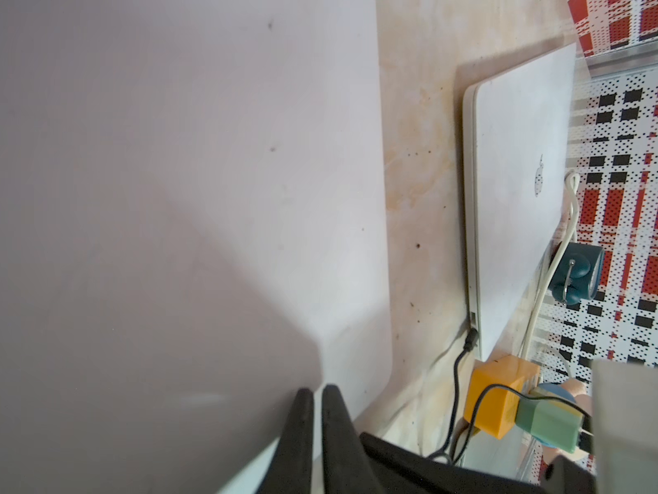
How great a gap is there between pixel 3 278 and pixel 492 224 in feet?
0.79

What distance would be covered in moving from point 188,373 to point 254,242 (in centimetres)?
3.3

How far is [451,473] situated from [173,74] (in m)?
0.16

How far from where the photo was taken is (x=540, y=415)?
0.28 m

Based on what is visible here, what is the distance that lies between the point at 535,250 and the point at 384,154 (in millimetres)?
282

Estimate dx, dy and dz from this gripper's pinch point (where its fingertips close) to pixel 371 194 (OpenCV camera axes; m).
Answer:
(0.021, -0.068, 0.007)

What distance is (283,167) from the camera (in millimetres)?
74

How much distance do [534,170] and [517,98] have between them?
8.7cm

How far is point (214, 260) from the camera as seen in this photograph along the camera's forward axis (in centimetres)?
6.4

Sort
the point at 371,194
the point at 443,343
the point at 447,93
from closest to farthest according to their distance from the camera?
the point at 371,194 < the point at 447,93 < the point at 443,343

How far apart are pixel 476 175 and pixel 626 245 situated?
2.056 ft

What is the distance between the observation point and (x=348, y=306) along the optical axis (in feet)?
0.34

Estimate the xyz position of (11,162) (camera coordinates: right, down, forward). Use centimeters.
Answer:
(-4.9, -1.2, 4.0)

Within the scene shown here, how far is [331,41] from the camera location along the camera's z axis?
0.08 metres

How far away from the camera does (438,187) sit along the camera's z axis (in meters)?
0.17

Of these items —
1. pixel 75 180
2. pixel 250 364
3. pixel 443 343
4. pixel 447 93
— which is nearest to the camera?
pixel 75 180

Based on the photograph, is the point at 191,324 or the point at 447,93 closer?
the point at 191,324

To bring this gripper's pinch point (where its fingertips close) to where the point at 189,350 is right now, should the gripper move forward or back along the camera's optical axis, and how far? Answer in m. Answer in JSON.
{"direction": "back", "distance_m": 0.032}

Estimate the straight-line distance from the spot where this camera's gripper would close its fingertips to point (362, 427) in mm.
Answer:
66

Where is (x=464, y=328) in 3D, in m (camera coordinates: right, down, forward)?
(0.108, 0.061, 0.230)

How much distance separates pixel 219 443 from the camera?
0.237 feet

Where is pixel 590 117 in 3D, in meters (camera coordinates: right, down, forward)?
(0.526, -0.246, 0.588)

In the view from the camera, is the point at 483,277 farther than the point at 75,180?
Yes

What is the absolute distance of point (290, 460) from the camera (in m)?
0.07

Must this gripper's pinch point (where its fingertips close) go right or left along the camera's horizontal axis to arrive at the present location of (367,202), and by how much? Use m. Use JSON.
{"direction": "right", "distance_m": 0.019}

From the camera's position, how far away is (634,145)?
55.3cm
